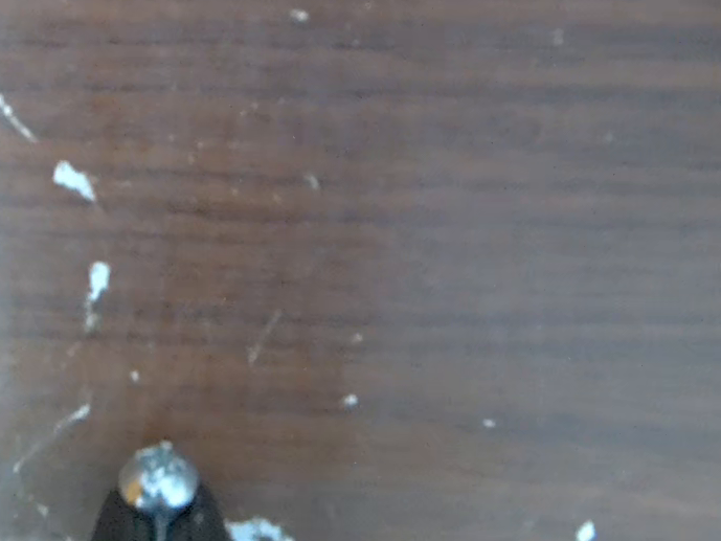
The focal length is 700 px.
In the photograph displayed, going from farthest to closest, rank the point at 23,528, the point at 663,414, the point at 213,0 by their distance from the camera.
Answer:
the point at 663,414, the point at 23,528, the point at 213,0

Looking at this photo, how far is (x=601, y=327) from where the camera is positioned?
0.111 meters

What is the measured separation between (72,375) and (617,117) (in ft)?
0.250

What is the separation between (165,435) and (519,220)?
0.054m

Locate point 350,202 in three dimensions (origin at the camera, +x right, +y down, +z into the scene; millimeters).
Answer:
(-2, -8, 94)

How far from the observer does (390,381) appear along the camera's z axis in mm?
106

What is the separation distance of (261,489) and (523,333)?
4.1cm

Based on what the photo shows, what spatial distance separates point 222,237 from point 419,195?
2.5cm

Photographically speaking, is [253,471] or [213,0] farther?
[253,471]

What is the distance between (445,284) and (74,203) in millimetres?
50

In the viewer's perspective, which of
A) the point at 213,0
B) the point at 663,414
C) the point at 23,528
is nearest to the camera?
the point at 213,0

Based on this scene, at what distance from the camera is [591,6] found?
93mm

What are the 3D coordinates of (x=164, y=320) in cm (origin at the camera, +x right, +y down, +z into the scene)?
(-2.6, 0.6, 9.3)

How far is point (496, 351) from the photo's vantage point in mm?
108

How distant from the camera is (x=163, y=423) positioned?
9.8 cm

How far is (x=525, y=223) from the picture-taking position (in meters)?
0.102

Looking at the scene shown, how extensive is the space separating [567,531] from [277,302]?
0.056m

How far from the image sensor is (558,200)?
0.102 m

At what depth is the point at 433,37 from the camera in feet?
0.290

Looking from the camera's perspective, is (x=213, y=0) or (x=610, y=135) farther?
(x=610, y=135)

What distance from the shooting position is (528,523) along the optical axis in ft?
0.398

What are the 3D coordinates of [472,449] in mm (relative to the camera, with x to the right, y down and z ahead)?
(14, 22, 114)
